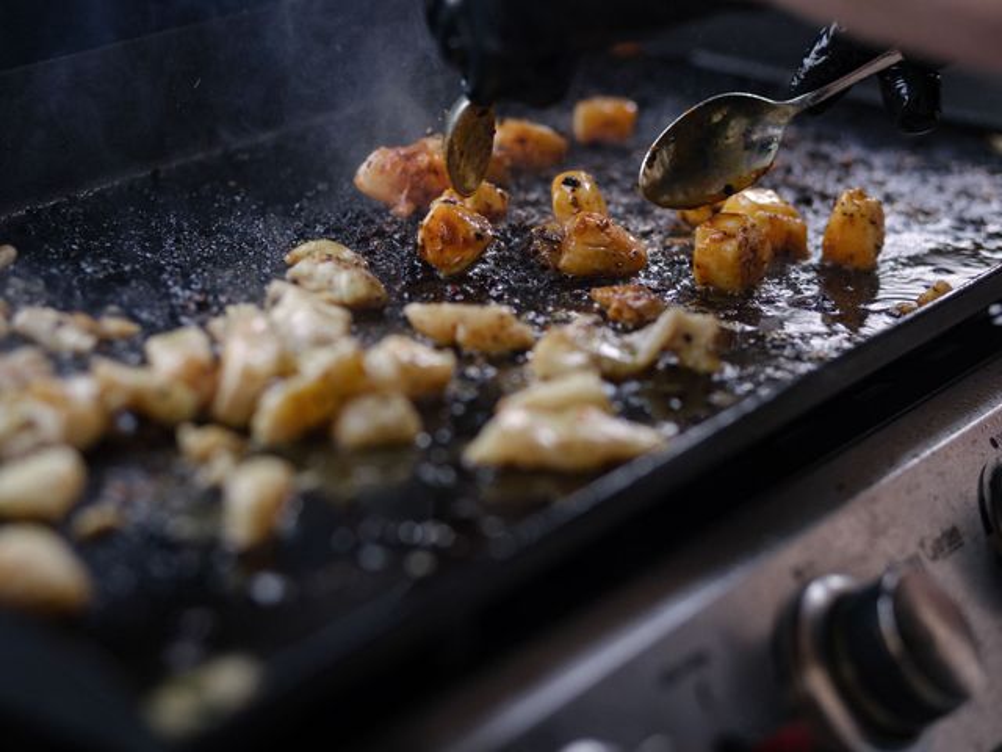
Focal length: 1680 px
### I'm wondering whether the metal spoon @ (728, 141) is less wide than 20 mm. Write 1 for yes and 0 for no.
0

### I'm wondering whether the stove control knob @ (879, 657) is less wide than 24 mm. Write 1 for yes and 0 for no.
0

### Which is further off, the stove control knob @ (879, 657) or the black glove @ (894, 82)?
black glove

